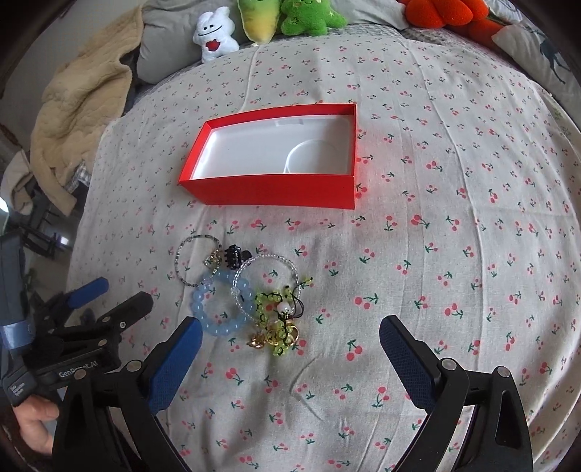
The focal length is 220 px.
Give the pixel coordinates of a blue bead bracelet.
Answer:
[218, 329]

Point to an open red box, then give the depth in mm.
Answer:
(276, 189), 197 mm

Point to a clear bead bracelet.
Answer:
(269, 257)

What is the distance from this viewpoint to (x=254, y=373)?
0.578ft

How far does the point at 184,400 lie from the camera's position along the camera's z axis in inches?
6.89

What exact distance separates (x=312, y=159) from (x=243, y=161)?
0.07m

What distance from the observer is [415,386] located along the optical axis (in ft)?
0.21

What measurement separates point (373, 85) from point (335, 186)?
22.6 centimetres

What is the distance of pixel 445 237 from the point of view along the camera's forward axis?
16.8 cm

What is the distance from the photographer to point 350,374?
153mm

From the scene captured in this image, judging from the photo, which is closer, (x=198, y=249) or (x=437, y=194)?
(x=437, y=194)

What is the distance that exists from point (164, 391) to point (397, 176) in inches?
9.79

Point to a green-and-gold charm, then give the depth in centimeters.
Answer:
(269,301), 19.4 centimeters

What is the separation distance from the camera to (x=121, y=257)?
268 mm

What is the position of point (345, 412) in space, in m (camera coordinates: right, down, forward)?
(0.042, 0.121, 0.139)

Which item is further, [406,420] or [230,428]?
[230,428]

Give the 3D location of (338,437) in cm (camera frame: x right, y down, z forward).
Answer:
(3.7, 14.6, 13.3)

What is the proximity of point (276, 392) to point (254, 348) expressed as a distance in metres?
0.04

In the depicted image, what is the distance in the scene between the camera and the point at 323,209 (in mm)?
215

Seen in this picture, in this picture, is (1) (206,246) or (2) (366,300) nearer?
(2) (366,300)

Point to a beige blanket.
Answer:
(80, 94)

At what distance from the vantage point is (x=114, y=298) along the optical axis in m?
0.25
